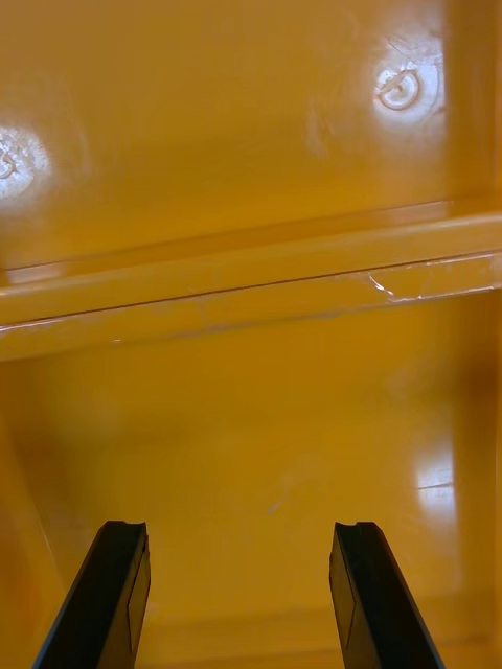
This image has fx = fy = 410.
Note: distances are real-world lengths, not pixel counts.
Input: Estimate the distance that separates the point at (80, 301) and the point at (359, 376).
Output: 6.2 in
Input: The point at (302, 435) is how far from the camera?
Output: 10.0 in
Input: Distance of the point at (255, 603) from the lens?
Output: 11.4 in
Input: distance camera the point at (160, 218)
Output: 8.7 in
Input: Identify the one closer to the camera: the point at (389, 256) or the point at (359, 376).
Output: the point at (389, 256)
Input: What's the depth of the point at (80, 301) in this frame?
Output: 6.7 in
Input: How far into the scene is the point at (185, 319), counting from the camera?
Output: 6.7 in
